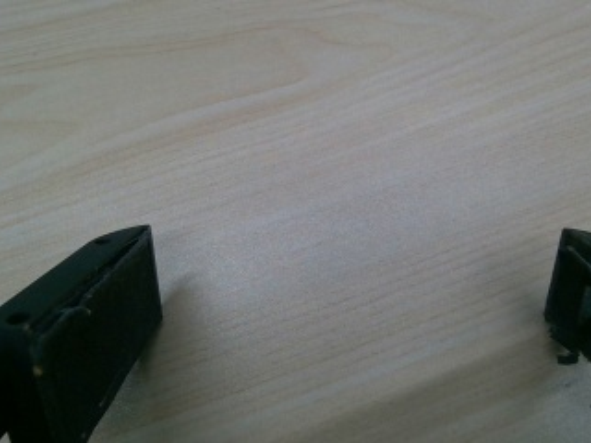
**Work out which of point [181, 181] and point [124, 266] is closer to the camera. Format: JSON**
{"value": "point [124, 266]"}

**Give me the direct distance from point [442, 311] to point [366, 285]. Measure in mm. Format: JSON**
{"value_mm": 20}

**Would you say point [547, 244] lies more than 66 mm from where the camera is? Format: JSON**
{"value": true}

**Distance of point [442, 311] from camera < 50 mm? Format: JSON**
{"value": false}

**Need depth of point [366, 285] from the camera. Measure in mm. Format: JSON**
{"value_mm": 103}

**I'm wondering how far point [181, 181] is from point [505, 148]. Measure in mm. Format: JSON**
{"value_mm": 98}

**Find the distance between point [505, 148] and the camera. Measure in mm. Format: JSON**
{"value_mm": 119}

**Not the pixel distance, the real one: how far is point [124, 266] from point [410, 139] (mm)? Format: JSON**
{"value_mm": 88}

